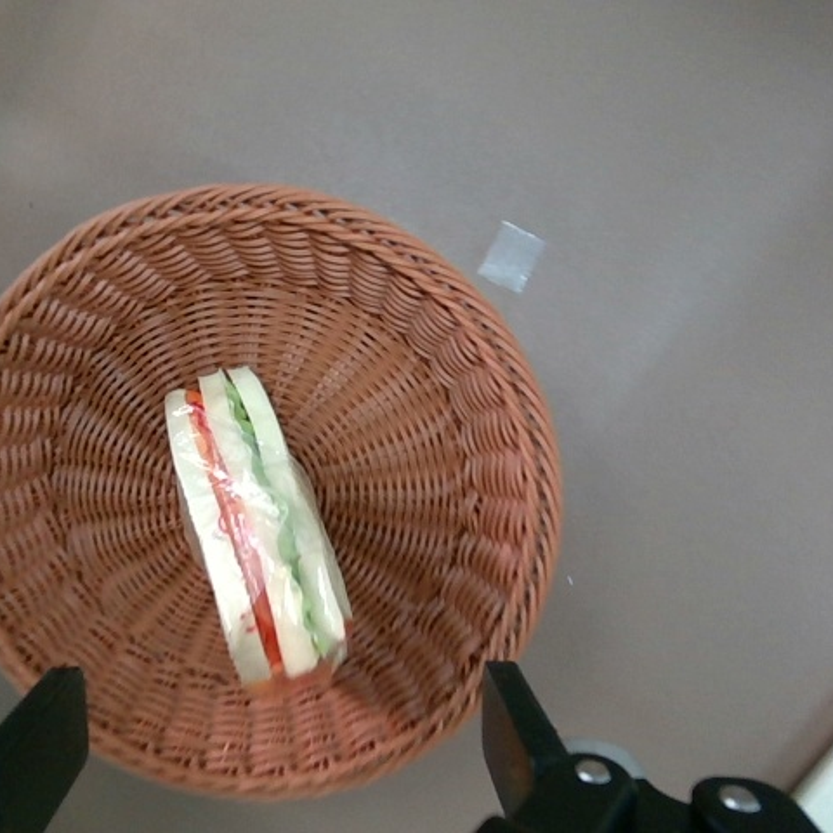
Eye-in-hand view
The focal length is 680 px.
**Taking the basket at pixel (x=412, y=408) as the fixed target, in which direction, right or left, must the sandwich travel within the frame?**
right

**The sandwich won't move. To reach it, does the basket at pixel (x=412, y=408) go up or down in the image?**
down

**Is the sandwich too wide for gripper fingers that max out at 2.4 centimeters? Answer yes or no.**
yes

